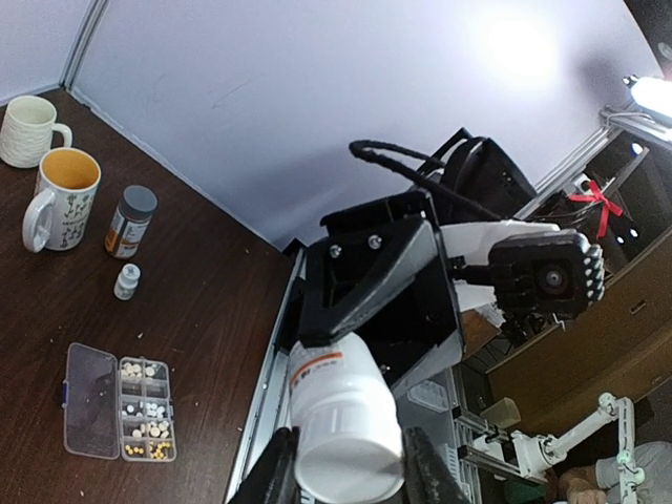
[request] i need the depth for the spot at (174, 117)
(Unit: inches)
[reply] 26.3 inches.
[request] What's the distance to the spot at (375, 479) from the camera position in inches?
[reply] 3.1 inches.
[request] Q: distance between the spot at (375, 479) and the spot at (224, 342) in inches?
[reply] 18.8 inches.
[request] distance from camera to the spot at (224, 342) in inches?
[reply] 20.0 inches.
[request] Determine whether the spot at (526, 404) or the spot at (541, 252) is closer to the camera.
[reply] The spot at (541, 252).
